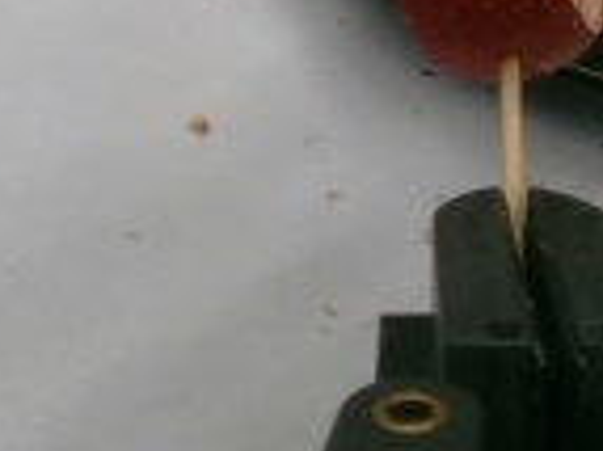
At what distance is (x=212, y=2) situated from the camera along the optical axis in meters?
0.214

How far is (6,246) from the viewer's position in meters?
0.173

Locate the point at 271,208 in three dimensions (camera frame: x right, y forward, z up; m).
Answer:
(-0.005, 0.177, 0.003)

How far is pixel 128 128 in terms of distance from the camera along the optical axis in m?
0.191

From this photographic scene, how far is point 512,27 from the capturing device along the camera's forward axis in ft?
0.296

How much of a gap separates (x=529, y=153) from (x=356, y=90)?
39 millimetres

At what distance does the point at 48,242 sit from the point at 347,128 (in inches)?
2.43

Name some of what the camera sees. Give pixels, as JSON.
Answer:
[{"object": "thin wooden skewer", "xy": [508, 132]}]

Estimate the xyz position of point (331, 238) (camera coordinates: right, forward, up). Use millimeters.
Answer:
(6, 172, -2)

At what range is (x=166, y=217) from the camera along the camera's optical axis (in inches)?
6.94

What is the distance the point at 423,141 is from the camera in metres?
0.187

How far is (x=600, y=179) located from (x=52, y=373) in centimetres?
10.8

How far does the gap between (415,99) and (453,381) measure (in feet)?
0.415

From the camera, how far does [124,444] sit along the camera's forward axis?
0.149 m

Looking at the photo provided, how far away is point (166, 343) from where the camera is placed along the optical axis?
16.0cm

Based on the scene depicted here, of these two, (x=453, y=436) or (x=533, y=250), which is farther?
(x=533, y=250)

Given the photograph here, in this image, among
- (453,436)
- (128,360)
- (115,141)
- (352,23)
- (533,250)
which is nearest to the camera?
(453,436)

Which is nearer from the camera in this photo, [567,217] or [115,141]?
[567,217]
